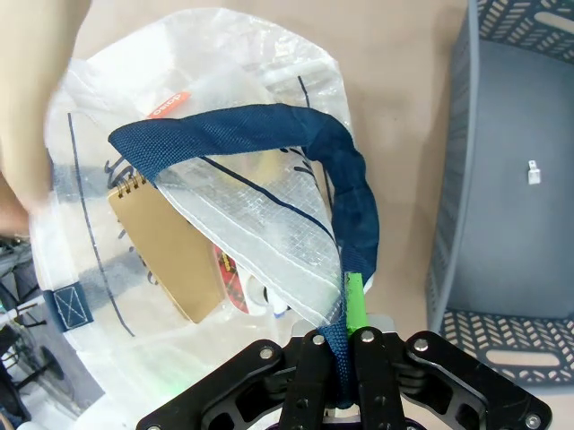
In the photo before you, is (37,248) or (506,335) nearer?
(37,248)

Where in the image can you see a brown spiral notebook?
(166, 250)

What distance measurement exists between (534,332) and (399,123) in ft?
0.861

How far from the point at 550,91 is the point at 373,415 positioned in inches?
13.91

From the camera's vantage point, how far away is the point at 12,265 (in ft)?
4.918

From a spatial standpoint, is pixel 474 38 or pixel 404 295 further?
pixel 404 295

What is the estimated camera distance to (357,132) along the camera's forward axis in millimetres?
307

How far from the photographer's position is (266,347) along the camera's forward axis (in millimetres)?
100

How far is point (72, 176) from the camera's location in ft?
0.712

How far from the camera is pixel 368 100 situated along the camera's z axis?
29.6cm

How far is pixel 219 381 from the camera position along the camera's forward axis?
0.086m

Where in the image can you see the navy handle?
(270,130)

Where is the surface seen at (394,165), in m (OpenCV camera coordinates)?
(0.104, -0.055, 0.305)

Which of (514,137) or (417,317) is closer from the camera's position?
(514,137)

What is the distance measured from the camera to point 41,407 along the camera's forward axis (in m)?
1.788

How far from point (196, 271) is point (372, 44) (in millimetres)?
276

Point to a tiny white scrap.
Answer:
(534, 169)

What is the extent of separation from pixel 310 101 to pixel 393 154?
95 mm

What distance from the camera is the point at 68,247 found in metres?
0.213

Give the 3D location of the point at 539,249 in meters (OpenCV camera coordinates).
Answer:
(0.273, 0.031, 0.277)
